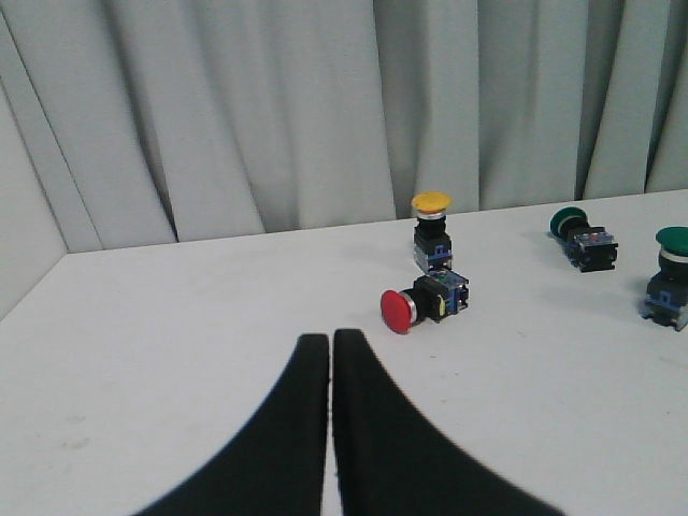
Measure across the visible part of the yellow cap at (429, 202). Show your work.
True size ≈ 3.8 cm
Opposite edges: (412, 202), (450, 202)
Size in pixels = 450 - 412 = 38 px
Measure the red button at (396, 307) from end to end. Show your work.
True size ≈ 3.6 cm
Opposite edges: (396, 291), (396, 331)
Size in pixels = 331 - 291 = 40 px
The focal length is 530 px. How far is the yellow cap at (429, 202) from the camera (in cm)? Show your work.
Depth = focal length × true size / size in pixels = 530 × 3.8 / 38 = 53.0 cm
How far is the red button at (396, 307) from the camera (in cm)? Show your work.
Depth = focal length × true size / size in pixels = 530 × 3.6 / 40 = 47.7 cm
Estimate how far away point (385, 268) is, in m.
0.568
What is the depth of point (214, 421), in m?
0.393
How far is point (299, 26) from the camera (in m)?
0.557
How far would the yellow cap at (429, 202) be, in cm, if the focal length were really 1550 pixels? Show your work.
Depth = focal length × true size / size in pixels = 1550 × 3.8 / 38 = 155.0 cm
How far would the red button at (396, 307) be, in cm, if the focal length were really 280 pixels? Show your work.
Depth = focal length × true size / size in pixels = 280 × 3.6 / 40 = 25.2 cm
